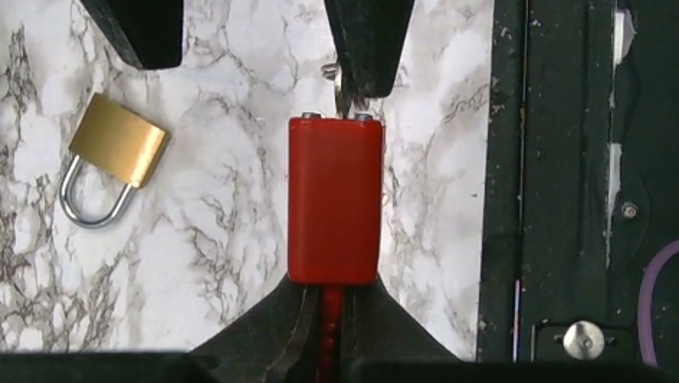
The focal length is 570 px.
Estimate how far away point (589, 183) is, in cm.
41.4
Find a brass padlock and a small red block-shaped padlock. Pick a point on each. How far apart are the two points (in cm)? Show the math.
Brass padlock: pixel (114, 138), depth ≈ 43.3 cm
Small red block-shaped padlock: pixel (334, 154), depth ≈ 10.0 cm
Gap in the image plane ≈ 18.9 cm
Depth gap = 43.3 - 10.0 = 33.3 cm
Distance = √(gap in the image plane² + depth gap²) = √(18.9² + 33.3²) = 38.3 cm
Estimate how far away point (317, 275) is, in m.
0.104
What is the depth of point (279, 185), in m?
0.437
